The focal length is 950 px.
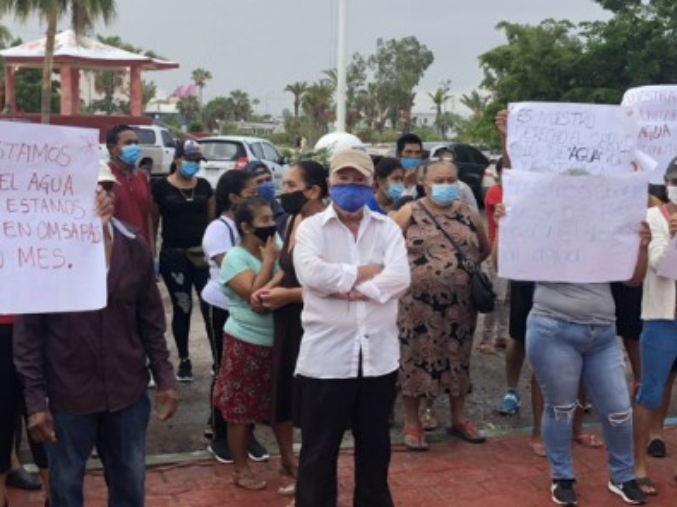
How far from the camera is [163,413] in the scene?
429 cm

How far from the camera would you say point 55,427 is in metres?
4.08

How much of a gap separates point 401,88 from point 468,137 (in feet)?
103

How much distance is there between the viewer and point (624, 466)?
208 inches

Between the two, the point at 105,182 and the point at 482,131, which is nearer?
the point at 105,182

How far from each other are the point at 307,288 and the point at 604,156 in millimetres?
1901

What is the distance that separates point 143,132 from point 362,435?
1969 centimetres

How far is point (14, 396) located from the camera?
5000 mm

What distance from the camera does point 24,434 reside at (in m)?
6.35

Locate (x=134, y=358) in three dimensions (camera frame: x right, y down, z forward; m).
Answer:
(-0.86, 0.44, 4.08)

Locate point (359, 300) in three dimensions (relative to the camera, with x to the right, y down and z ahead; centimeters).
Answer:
(10, 22, 445)

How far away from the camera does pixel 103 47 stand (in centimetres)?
3501

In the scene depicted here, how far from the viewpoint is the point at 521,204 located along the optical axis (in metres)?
5.11

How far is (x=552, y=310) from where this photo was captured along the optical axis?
514 centimetres

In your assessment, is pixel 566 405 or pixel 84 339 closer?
pixel 84 339

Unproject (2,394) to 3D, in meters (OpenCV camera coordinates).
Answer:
(-1.71, 0.72, 4.96)

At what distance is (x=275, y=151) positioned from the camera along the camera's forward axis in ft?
79.5

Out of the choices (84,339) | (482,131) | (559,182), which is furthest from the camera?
(482,131)

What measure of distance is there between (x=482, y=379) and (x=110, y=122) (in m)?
20.5

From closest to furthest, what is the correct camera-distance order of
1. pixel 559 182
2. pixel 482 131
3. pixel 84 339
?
pixel 84 339
pixel 559 182
pixel 482 131

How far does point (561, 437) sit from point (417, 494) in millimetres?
869

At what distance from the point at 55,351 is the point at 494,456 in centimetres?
307

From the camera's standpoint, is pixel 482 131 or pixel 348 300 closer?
pixel 348 300
